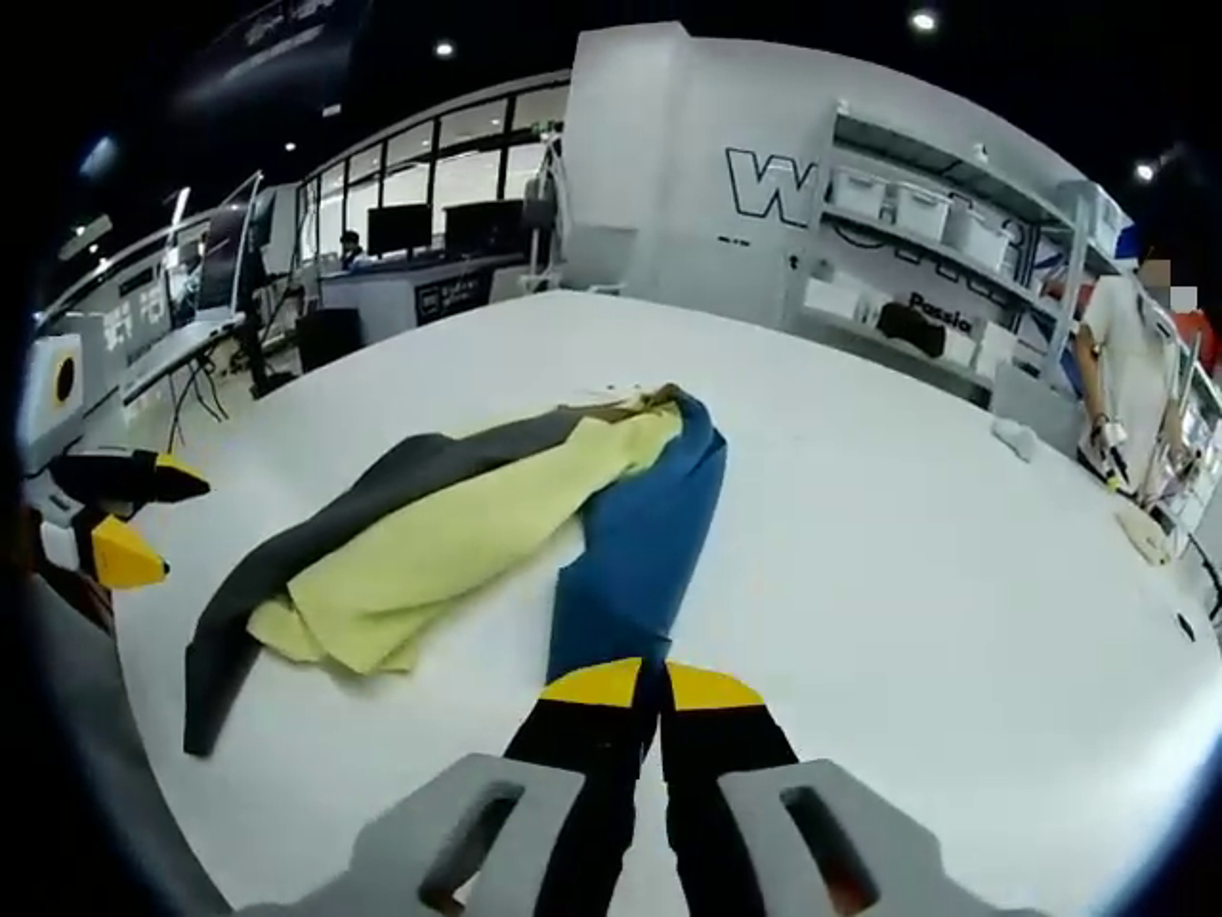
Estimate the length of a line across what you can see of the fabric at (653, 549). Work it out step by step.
Actual size ≈ 7.9 cm
Opposite edges: (582, 525), (694, 563)
Apparent size = √((694 − 582)² + (563 − 525)²) = 118 px
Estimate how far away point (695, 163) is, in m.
1.937
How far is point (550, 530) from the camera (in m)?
0.248
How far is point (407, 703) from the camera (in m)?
0.154
